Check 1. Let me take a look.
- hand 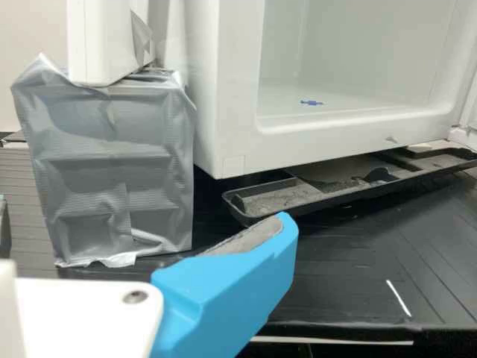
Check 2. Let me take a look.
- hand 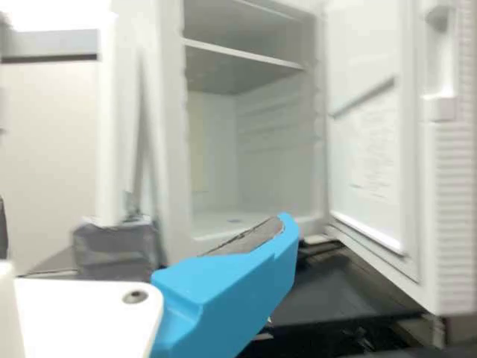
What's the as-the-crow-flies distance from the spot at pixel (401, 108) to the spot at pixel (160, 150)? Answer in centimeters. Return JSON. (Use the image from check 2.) {"result_cm": 30.1}
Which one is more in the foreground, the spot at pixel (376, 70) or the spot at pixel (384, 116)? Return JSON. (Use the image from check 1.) {"result": "spot at pixel (384, 116)"}
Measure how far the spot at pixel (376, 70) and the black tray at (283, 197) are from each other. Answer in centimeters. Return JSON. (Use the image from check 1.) {"result_cm": 29.3}
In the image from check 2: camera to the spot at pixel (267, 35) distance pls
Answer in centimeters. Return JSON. {"result_cm": 62.7}
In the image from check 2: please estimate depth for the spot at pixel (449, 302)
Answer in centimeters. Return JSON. {"result_cm": 29.0}
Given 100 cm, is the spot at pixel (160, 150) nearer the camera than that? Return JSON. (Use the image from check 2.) {"result": true}
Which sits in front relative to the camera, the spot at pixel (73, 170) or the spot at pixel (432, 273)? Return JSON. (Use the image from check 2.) {"result": "spot at pixel (432, 273)"}
